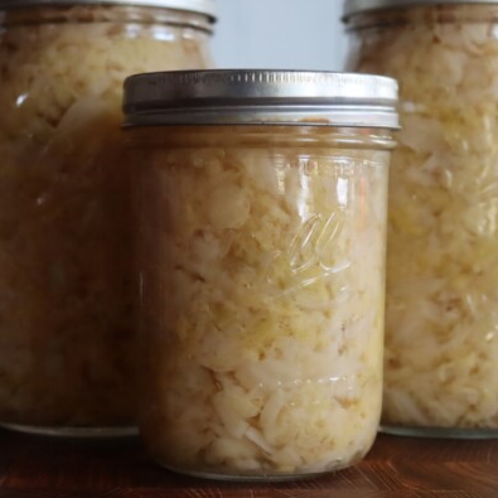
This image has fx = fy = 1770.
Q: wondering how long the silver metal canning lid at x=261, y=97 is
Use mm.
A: 89 millimeters
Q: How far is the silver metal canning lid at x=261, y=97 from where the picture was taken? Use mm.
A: 578 millimeters
